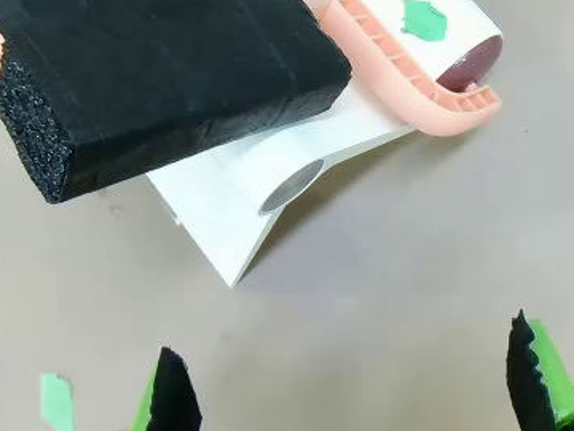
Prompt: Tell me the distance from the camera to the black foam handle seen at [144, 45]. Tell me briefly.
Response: It's about 0.116 meters away.

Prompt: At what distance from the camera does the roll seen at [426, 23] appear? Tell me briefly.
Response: Roughly 0.177 meters from the viewpoint.

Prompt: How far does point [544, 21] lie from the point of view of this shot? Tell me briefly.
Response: It's 0.230 meters away.

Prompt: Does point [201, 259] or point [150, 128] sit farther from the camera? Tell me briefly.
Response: The farther one is point [201, 259].

